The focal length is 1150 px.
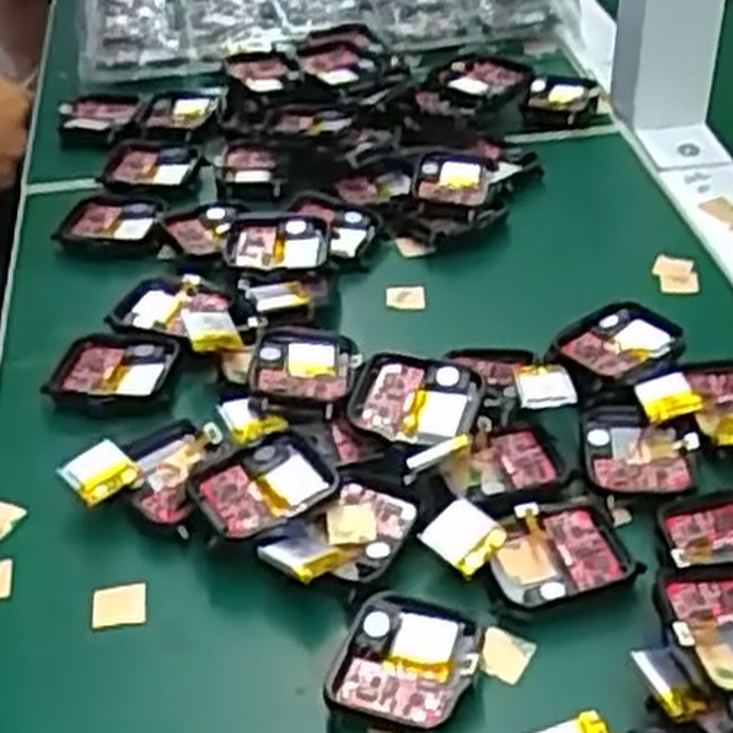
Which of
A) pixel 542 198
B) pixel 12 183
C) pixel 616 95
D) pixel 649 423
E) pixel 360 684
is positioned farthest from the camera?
pixel 12 183

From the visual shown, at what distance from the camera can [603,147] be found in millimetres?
572

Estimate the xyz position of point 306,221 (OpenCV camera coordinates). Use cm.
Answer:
(-2.5, -6.1, 48.9)

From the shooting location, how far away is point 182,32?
2.180 ft

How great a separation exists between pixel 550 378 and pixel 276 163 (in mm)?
218

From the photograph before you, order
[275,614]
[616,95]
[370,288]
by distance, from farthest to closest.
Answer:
[616,95]
[370,288]
[275,614]

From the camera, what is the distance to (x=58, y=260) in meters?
0.52

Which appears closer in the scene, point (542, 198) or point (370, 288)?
point (370, 288)

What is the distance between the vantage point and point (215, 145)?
1.858 ft

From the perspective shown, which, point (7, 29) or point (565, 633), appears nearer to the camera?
point (565, 633)

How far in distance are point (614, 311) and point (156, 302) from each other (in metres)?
0.18

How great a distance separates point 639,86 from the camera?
571 mm

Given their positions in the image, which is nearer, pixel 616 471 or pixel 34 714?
pixel 34 714

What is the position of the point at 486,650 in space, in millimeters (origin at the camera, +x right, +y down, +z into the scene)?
(35, 82, 327)

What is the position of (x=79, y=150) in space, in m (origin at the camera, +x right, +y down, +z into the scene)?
(-0.144, -0.109, 0.591)

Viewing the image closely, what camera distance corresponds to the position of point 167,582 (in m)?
0.36

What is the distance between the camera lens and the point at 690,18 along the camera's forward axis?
54.1cm

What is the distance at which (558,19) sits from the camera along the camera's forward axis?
0.66 metres

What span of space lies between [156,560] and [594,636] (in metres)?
0.14

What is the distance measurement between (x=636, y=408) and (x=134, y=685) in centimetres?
18.8

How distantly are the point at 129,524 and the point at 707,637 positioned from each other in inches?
7.35

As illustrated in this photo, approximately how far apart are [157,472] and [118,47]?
346 millimetres

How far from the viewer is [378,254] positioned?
1.647ft
